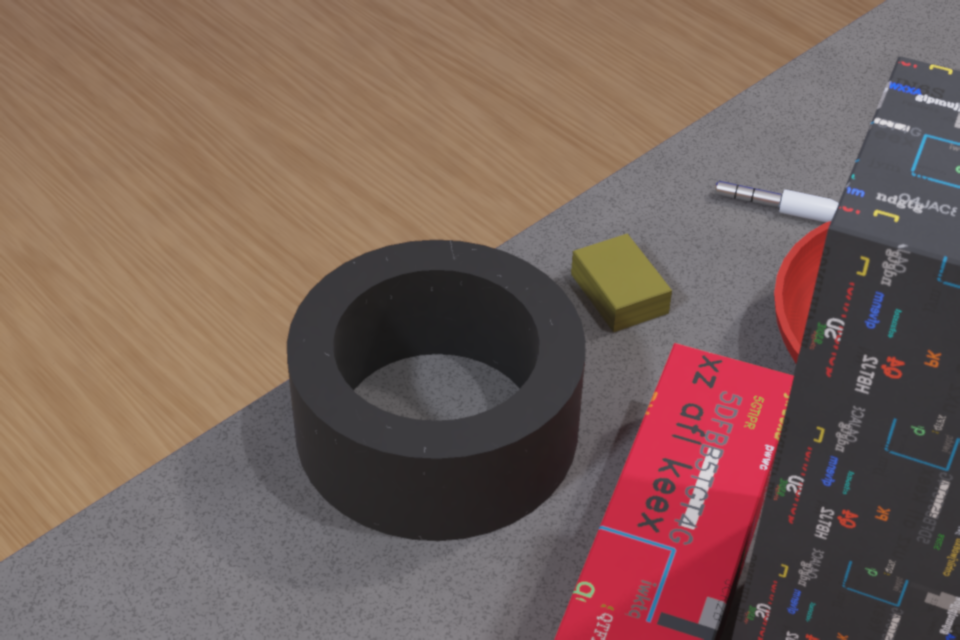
[request] depth check: the block located at (621,282) vs the point at (486,230), which is farther
Format: JSON
[reply] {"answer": "point at (486,230)"}
[request] Do you think the point at (71,484) or the plug located at (784,201) is closer to the camera? Format: JSON
[reply] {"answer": "plug located at (784,201)"}
[request] Depth reading at the point at (281,317)? Use cm. Format: JSON
[reply] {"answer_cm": 190.5}
[request] How much distance lies between the point at (209,614) and the block located at (621,282), point to point? Use cm. Format: JSON
[reply] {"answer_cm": 21.7}
[request] How much distance separates the camera from the point at (217,143)? Use cm. Format: JSON
[reply] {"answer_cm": 212.9}
